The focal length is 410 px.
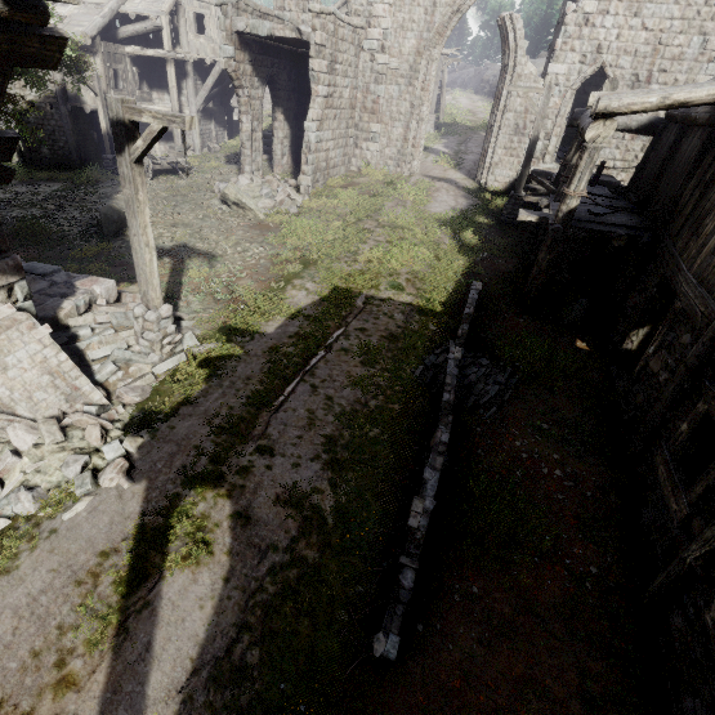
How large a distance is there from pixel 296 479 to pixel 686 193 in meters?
9.79

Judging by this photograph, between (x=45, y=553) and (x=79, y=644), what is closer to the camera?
(x=79, y=644)

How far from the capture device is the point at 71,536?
5.41 metres

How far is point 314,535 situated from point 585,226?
9.44 meters

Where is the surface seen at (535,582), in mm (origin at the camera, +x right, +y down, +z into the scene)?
(2379, 3018, 5681)

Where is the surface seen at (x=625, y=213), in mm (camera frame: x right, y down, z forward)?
(7411, -4013, 11500)

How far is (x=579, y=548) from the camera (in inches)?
242

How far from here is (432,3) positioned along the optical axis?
17646 mm

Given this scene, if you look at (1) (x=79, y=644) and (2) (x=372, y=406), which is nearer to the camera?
(1) (x=79, y=644)

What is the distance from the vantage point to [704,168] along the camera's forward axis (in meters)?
8.29

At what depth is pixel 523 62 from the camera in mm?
17754

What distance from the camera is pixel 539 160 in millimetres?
19339

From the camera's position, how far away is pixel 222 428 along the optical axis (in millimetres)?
7172

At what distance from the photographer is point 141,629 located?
4696 mm

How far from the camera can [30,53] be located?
4.55 meters

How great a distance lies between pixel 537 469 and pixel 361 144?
753 inches

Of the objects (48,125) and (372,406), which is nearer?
(372,406)

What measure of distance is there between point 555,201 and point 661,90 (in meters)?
3.82

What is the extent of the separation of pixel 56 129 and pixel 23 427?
23.1 metres

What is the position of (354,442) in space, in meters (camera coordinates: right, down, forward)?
(-0.05, 1.41, 6.95)

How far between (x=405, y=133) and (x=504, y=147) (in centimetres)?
486

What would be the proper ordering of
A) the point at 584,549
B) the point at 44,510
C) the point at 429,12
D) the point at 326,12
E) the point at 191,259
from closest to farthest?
the point at 44,510 < the point at 584,549 < the point at 191,259 < the point at 326,12 < the point at 429,12

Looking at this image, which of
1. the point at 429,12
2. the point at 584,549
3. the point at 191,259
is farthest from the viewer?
the point at 429,12
